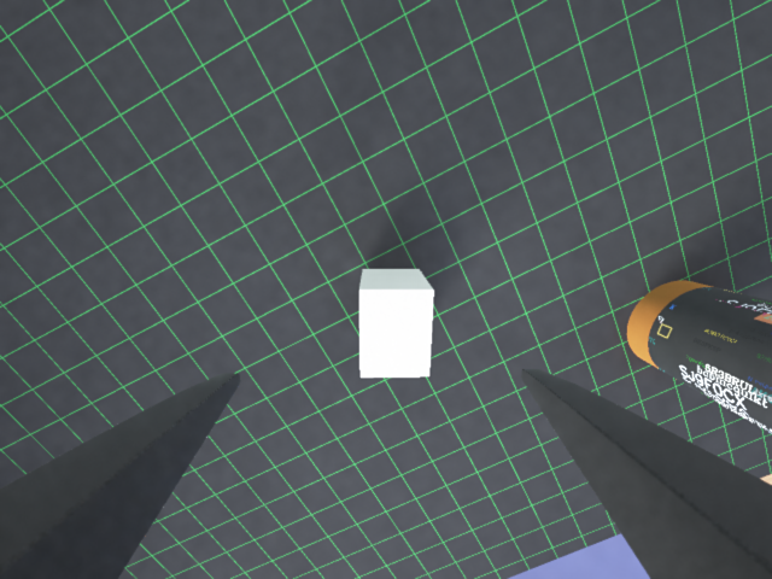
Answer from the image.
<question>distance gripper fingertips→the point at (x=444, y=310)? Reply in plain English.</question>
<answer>The distance from the fingertips to the point at (x=444, y=310) is 8.2 cm.</answer>
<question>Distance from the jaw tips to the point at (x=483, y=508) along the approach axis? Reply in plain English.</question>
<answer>To be level with the point at (x=483, y=508), the gripper must still advance 7.6 cm.</answer>
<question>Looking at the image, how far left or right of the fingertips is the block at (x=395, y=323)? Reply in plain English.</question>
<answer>The left/right gap between the gripper fingers and the block at (x=395, y=323) measures 0.6 cm to the right.</answer>
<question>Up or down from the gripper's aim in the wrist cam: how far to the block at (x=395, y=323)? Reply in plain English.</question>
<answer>The vertical component of the block at (x=395, y=323)'s offset from the gripper axis, in the wrist image, is 0.8 cm up.</answer>
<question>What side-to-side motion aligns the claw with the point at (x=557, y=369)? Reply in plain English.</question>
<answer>The lateral move that lines the hand up with the point at (x=557, y=369) is 11.0 cm to the right.</answer>
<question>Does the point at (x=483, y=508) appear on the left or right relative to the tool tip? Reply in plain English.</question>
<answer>Relative to the end effector, the point at (x=483, y=508) falls on the right.</answer>
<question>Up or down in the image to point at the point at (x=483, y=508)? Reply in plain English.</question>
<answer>Seen from the hand camera, aiming at the point at (x=483, y=508) calls for a shift down.</answer>
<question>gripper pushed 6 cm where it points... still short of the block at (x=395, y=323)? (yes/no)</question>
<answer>no</answer>
